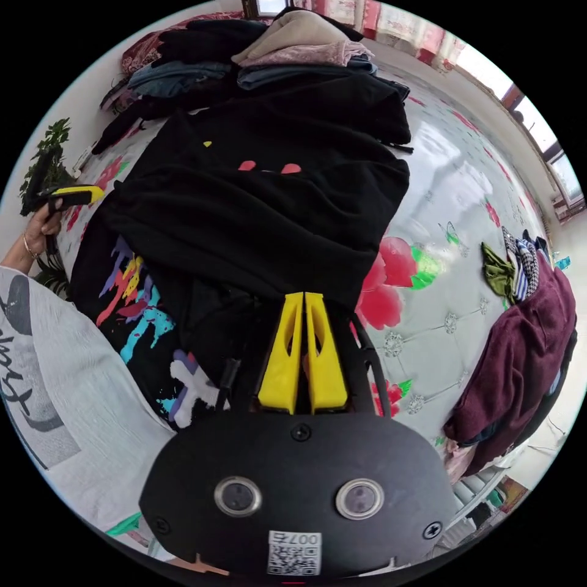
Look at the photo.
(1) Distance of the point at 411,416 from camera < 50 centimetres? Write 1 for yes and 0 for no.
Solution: 1
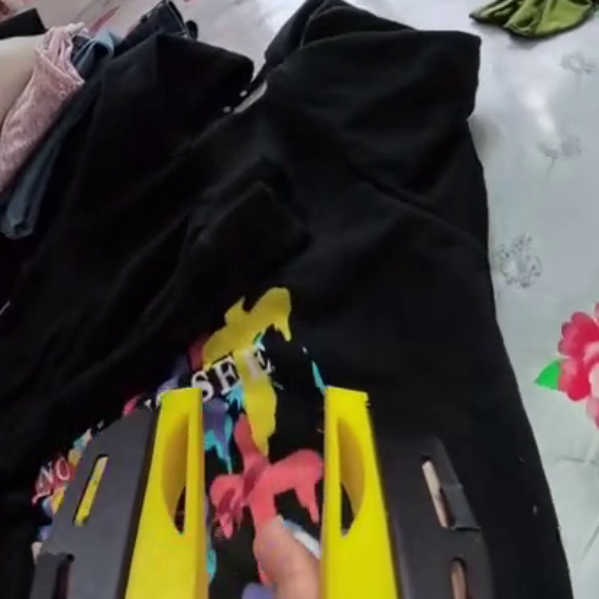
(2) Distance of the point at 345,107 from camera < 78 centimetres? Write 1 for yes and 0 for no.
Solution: 1
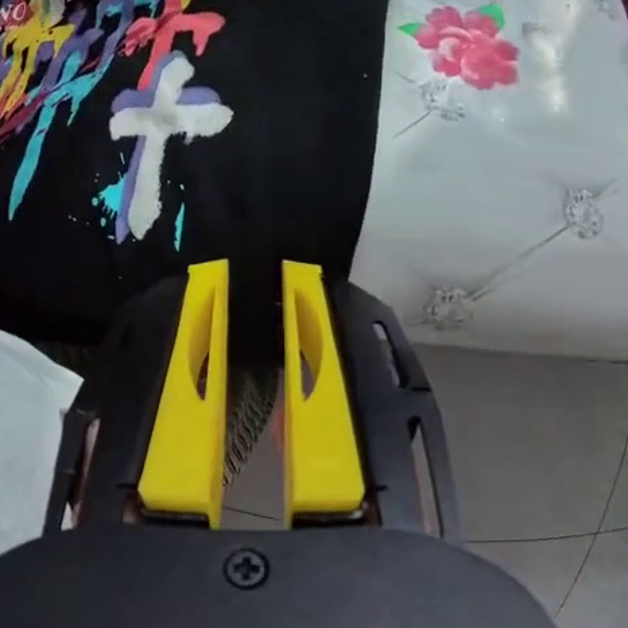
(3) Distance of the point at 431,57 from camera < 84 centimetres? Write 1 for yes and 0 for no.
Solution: 1
